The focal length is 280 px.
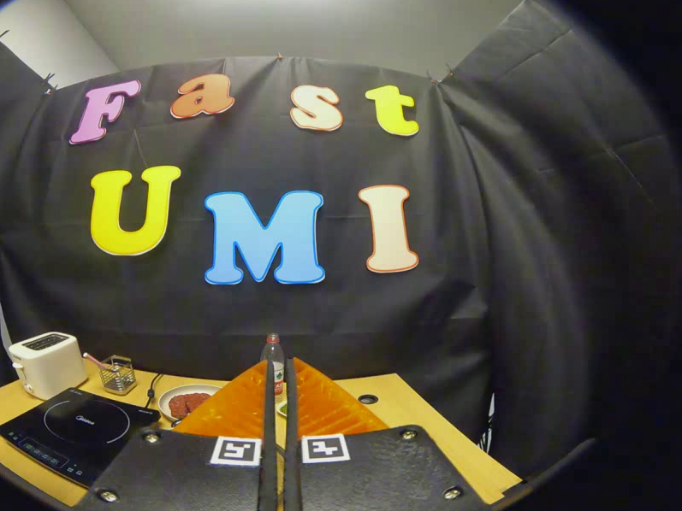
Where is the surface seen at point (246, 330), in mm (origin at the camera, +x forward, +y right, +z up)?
(731, -266, -250)

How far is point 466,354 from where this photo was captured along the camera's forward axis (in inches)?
31.31

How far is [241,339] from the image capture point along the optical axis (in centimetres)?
72.6

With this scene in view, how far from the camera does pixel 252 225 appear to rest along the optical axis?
759 millimetres

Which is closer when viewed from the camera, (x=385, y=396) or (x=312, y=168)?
(x=385, y=396)

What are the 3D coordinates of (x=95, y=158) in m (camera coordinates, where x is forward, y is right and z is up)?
(0.616, -0.844, 0.406)

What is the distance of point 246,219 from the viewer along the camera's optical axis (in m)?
0.76

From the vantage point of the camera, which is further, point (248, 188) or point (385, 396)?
point (248, 188)

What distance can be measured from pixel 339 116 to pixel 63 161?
1.04 metres

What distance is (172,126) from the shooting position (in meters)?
0.73

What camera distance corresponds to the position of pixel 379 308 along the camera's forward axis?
0.80 meters

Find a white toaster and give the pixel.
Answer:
(46, 362)

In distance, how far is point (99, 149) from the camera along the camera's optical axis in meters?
0.62

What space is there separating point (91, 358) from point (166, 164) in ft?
2.38

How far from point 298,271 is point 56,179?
37.71 inches

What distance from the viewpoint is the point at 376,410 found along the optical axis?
58.5 cm

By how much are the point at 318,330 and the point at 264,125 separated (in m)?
0.77
